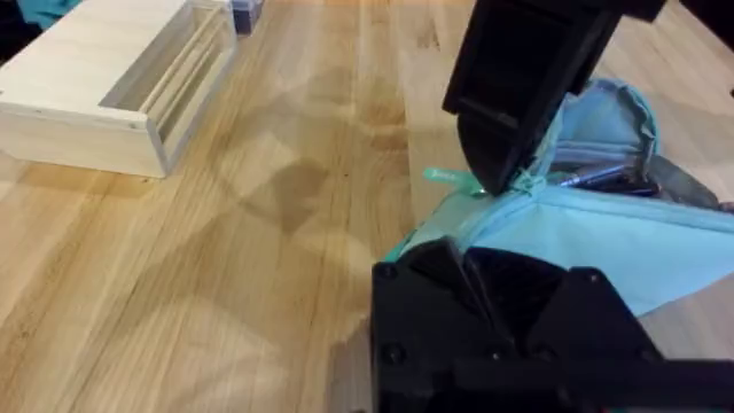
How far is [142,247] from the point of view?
26.5 cm

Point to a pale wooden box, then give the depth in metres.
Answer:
(103, 93), 0.274 metres

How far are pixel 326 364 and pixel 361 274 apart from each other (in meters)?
0.06

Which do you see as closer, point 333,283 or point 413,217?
point 333,283

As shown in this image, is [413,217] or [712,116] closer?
[413,217]

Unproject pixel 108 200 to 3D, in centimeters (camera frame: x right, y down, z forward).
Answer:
(-17.4, -0.8, 28.5)

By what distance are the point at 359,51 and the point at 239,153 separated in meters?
0.20

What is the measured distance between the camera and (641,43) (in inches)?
21.16

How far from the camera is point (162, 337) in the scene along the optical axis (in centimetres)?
23.0

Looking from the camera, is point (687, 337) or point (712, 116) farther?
point (712, 116)

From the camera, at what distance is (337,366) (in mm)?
230

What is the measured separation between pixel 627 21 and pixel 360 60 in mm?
408

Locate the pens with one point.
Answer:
(596, 178)

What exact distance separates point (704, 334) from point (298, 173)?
0.967ft

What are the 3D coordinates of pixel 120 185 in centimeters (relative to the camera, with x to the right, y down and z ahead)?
(-17.1, -1.8, 29.5)

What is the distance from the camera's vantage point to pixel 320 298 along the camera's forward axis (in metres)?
0.26

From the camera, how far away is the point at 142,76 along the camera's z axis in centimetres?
30.7

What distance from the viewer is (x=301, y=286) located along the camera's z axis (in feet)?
0.85

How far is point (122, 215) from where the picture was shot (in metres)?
0.28
